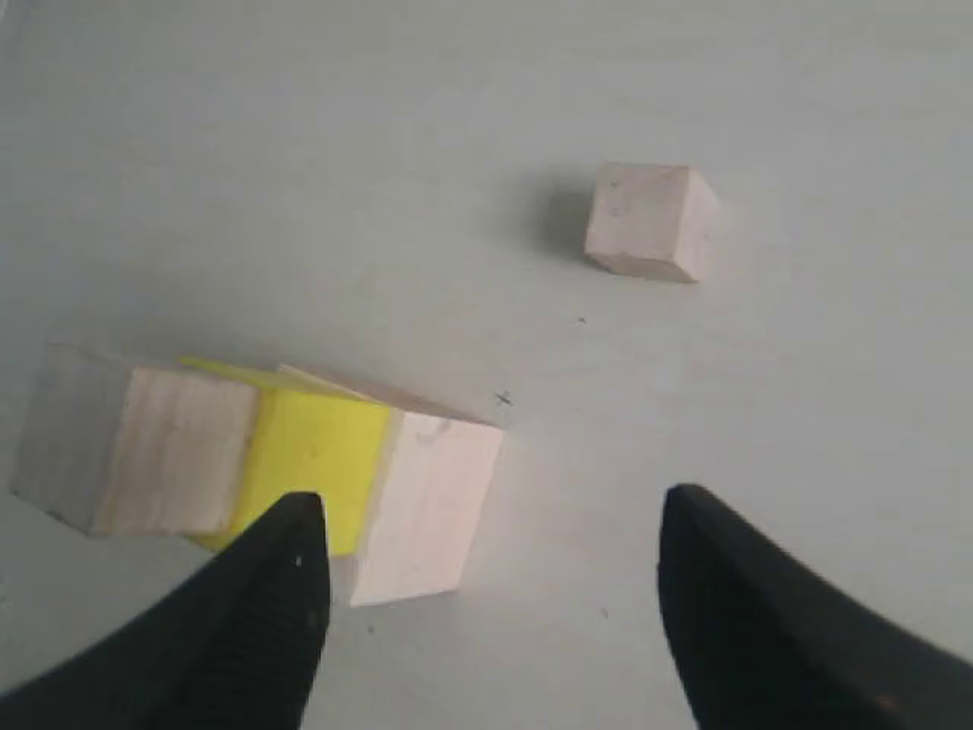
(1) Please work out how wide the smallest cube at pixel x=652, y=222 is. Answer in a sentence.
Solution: The real width of the smallest cube at pixel x=652, y=222 is roughly 0.057 metres.
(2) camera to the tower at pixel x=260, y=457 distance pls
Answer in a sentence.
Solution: The range from the camera to the tower at pixel x=260, y=457 is 0.258 metres.
